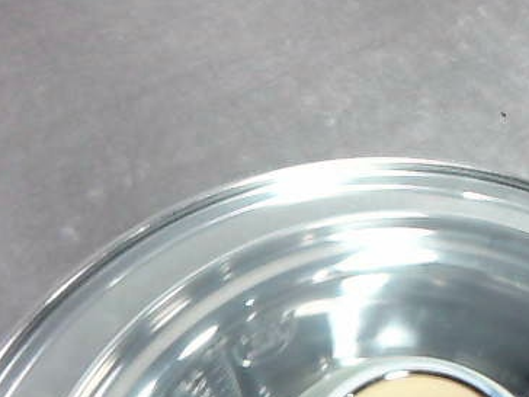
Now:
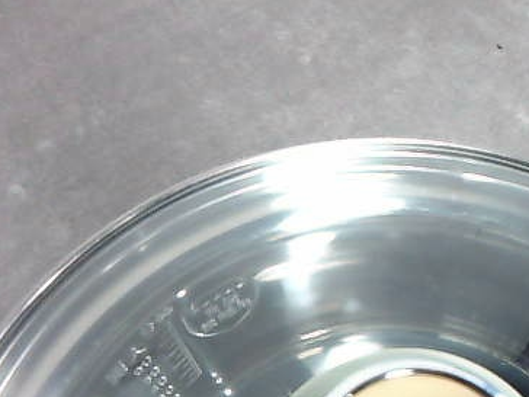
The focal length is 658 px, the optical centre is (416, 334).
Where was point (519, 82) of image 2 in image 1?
[521, 145]
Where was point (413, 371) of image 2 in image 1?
moved
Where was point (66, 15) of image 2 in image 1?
[116, 78]
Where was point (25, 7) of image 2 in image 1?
[79, 70]
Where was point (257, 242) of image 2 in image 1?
[303, 283]
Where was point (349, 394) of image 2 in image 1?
moved
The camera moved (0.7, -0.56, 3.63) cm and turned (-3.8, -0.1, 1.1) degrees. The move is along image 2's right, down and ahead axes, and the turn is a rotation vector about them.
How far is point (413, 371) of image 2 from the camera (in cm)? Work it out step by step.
In image 1: it moved, so can't triangulate
Estimated depth ~ 11.7 cm
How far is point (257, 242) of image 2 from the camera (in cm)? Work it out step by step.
In image 1: (303, 283)
Lens distortion: small
Corrected for the turn = (303, 283) rotated by (3.8, 0.1, -1.1) degrees = (302, 241)
Shift in x = 302 - 257 = 45 px
Pixels from centre = 302 - 416 = -114 px
Depth = (focal length * move right - pixels from centre * move ahead) / shift = (658 * 0.7 - (-114) * 3.63) / 45 = (460.6 - (-413.82)) / 45 = 874.42 / 45 = 19.4 cm
